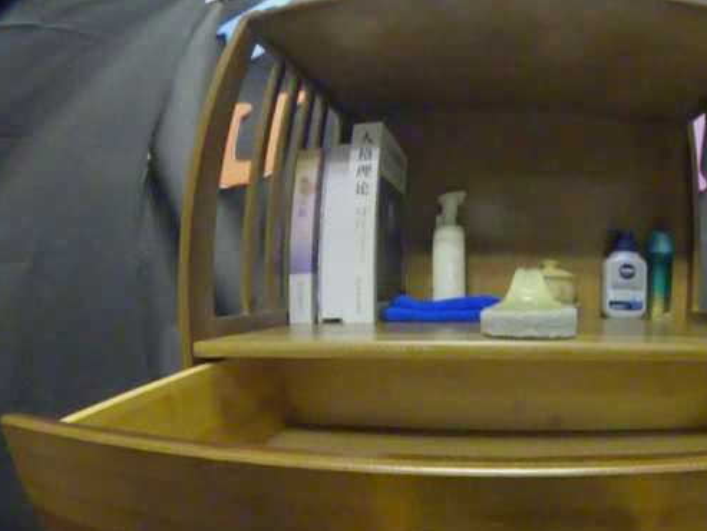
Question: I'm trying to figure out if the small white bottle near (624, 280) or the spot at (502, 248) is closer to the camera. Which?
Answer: The small white bottle near (624, 280)

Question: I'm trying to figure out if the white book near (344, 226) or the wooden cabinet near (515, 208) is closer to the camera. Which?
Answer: The white book

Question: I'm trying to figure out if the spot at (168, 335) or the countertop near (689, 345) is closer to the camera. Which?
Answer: The countertop near (689, 345)

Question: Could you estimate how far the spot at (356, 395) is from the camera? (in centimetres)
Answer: 44.1 cm

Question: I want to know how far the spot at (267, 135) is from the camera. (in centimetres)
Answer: 49.6 cm

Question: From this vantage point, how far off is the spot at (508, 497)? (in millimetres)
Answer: 113 mm

